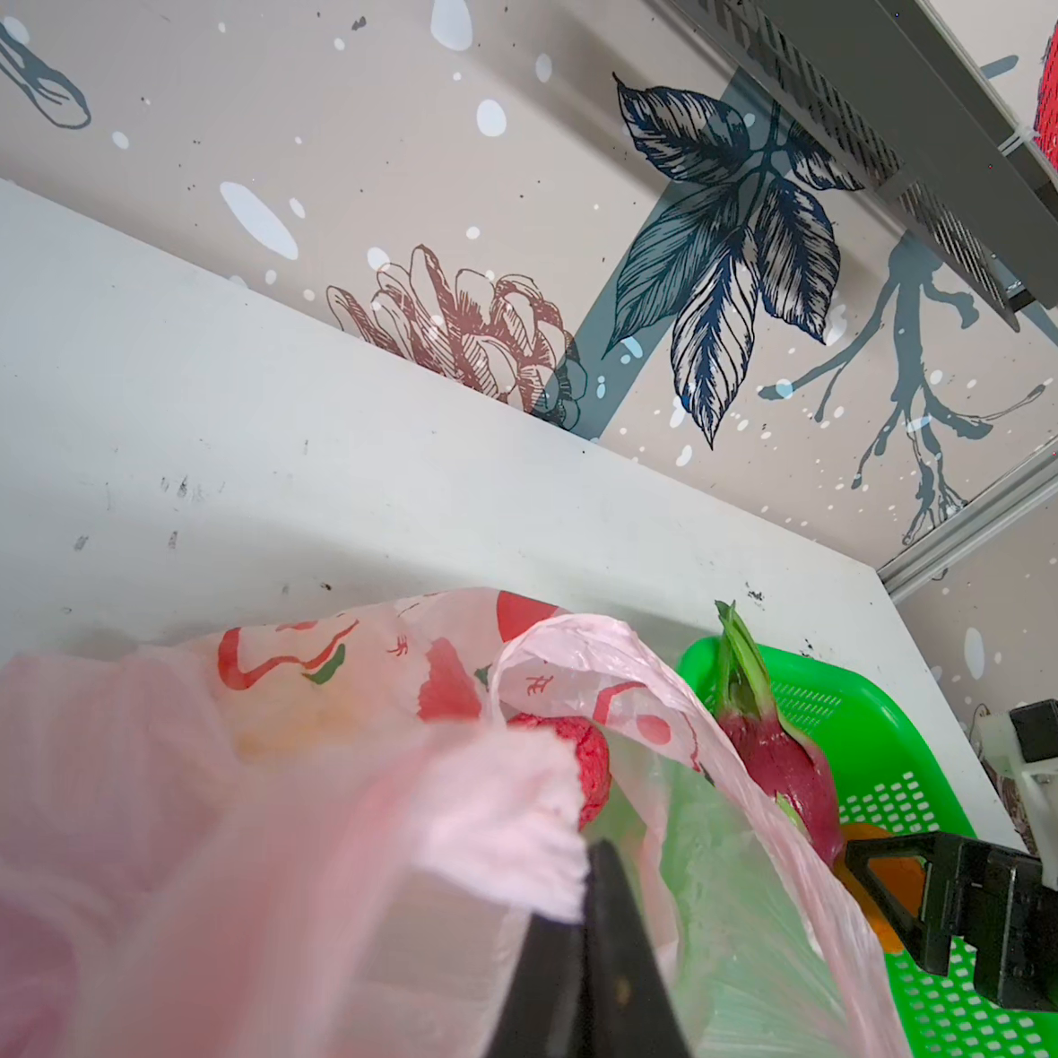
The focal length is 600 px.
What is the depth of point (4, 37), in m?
0.39
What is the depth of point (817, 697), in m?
0.47
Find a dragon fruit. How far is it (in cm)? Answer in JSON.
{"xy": [783, 759], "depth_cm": 37.9}
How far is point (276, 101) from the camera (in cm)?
43.5
